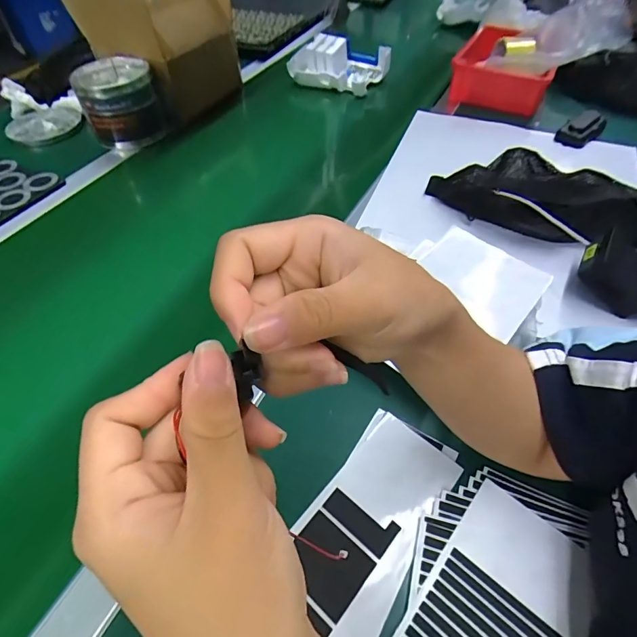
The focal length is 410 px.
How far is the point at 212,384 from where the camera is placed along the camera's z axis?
13.0 centimetres

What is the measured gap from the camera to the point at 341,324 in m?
0.148

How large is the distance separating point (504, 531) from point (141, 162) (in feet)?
2.593

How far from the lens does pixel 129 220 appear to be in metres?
0.835

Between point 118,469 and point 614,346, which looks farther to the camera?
point 614,346

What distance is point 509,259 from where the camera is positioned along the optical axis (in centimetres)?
44.8

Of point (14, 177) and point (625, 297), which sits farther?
point (14, 177)

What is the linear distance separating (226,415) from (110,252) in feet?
2.835

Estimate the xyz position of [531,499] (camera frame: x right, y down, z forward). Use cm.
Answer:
(17.8, 15.1, 34.1)

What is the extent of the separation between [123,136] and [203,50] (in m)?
0.206

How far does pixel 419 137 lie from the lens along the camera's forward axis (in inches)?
32.24

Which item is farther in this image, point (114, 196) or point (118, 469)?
point (114, 196)

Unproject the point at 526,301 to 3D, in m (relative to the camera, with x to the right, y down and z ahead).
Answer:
(0.225, -0.019, 0.440)

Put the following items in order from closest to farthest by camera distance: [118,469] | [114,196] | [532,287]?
[118,469], [532,287], [114,196]

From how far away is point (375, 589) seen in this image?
30.6 cm

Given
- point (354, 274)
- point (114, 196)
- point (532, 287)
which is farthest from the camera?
point (114, 196)

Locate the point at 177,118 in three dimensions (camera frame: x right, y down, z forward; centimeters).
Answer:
(-26.6, -37.7, 76.8)

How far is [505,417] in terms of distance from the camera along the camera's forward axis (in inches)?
11.17

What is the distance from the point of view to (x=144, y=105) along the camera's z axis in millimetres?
662

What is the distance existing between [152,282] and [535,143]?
840mm

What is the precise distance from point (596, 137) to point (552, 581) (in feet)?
2.457

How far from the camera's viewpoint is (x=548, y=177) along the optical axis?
22.58 inches

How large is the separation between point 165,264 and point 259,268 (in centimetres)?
83.9
